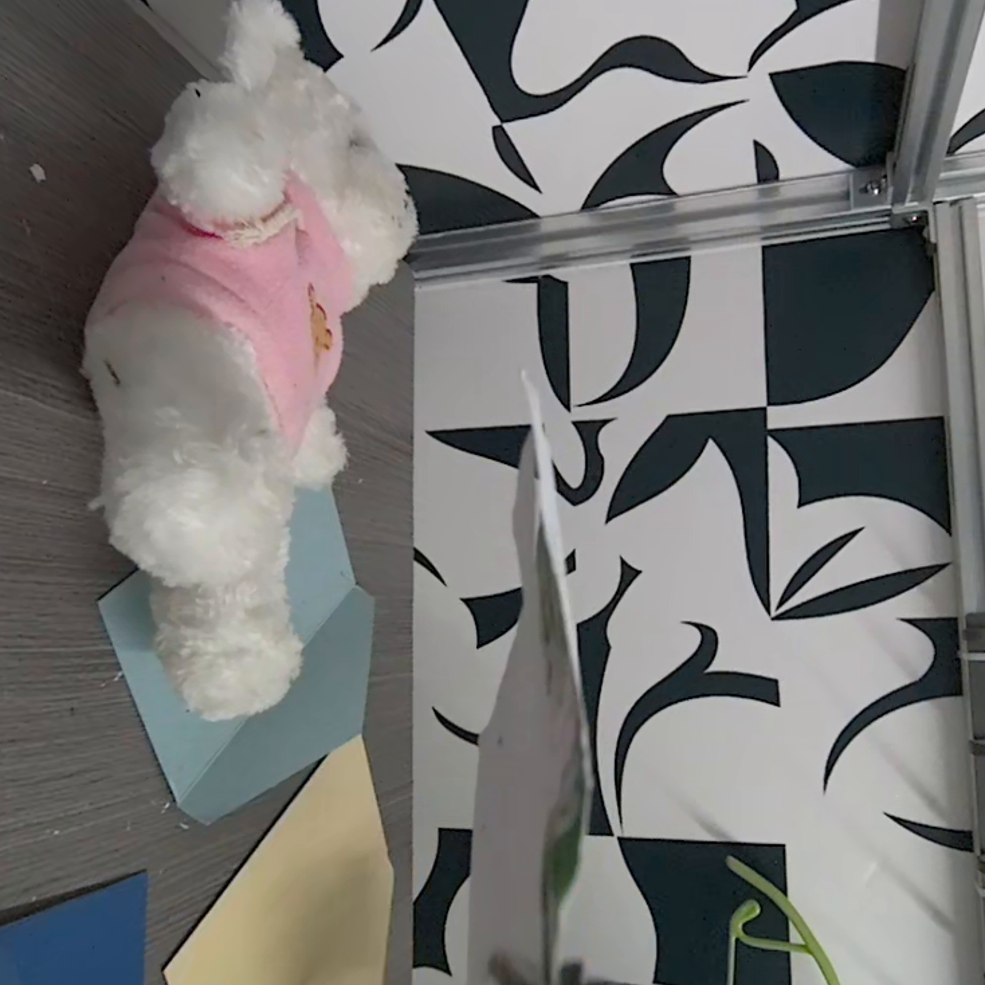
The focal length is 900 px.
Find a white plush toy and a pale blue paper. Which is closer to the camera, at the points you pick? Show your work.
White plush toy: at (279, 222), depth: about 38.8 cm
Pale blue paper: at (235, 758), depth: about 49.3 cm
Compare the depths: 38.8 < 49.3
Closer to the camera: white plush toy
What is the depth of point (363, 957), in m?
0.638
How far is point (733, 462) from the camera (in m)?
0.751
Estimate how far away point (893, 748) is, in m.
0.694
